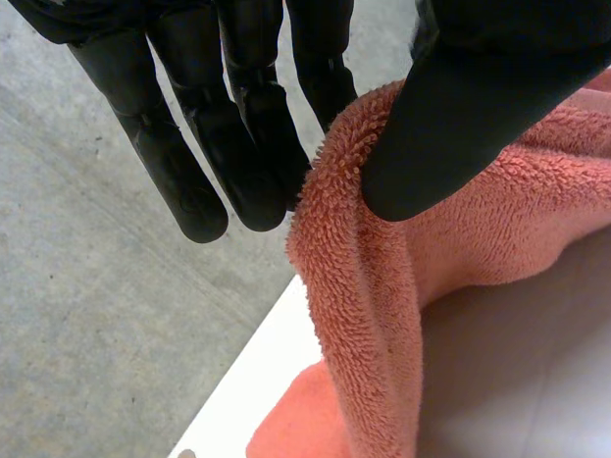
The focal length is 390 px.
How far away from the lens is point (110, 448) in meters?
0.575

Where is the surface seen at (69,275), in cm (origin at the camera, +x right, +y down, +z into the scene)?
(-36.8, 7.2, 59.4)

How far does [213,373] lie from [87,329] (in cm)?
21.5

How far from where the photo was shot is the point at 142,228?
25.90 inches

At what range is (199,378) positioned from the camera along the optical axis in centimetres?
65.3

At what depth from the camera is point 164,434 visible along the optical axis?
61.2 centimetres

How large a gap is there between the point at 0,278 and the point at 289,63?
0.678 meters

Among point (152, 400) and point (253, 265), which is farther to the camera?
point (253, 265)

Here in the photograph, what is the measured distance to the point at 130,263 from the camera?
63.8 cm

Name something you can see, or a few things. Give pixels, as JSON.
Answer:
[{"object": "towel", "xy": [383, 291]}]

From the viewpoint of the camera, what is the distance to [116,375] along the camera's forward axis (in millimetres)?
598

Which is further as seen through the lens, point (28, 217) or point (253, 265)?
point (253, 265)

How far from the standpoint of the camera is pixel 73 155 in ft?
2.061

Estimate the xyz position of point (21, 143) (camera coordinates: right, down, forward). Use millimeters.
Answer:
(-444, -133, 598)

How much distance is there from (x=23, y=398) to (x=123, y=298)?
0.185 metres

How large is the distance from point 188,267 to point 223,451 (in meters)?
0.313

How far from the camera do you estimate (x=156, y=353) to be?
63.0cm
